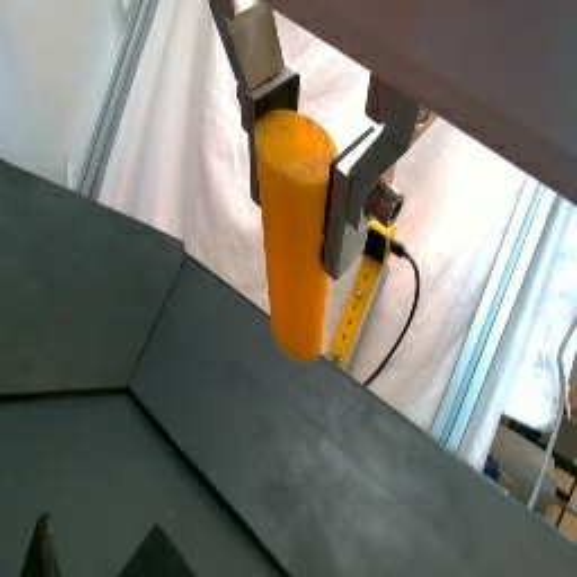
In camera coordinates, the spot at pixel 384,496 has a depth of 39.3 cm.
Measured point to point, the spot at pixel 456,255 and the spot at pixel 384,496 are 30.0 cm apart.
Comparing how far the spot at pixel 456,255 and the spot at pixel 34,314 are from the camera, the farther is the spot at pixel 456,255.
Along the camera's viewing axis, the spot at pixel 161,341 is 53.0 cm out.
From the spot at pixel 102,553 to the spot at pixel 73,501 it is 5.0 cm.
